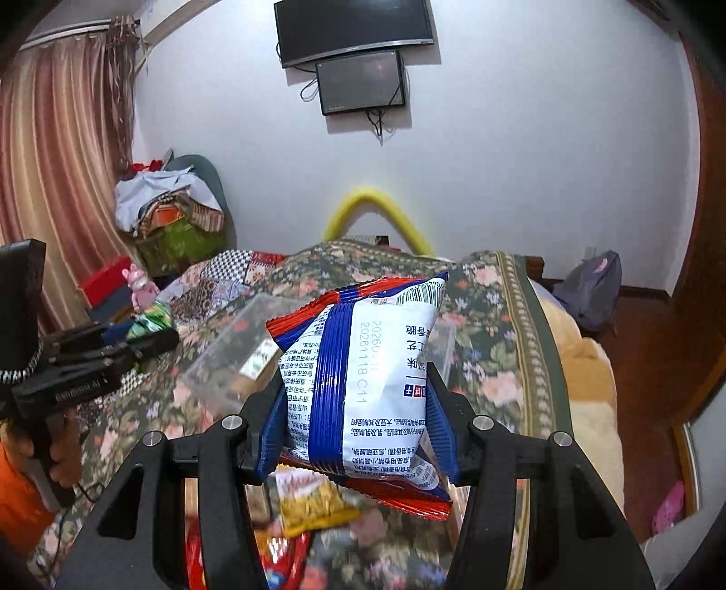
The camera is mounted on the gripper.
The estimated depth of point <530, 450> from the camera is 0.062 m.
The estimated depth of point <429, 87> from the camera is 0.963 m.
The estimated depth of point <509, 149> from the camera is 1.021 m.
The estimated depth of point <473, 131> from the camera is 1.030 m.
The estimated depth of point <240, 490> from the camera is 0.053 m.
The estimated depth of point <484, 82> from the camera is 0.868 m.
